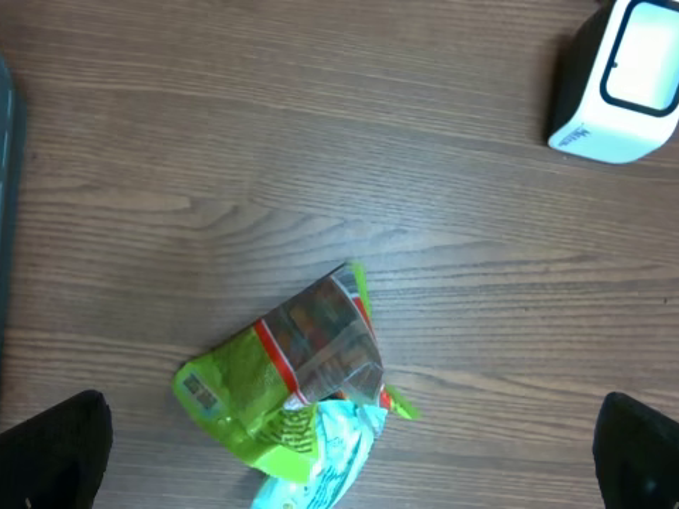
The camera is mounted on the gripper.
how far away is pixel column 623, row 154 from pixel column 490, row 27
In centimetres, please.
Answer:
17.1 centimetres
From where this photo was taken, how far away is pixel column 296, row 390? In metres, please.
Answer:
0.330 metres
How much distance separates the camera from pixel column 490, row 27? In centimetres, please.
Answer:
43.2 centimetres
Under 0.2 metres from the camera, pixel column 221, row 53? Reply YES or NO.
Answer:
NO
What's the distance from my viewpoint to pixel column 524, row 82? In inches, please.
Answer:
17.0 inches
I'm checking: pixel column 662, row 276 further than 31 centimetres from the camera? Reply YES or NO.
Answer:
YES
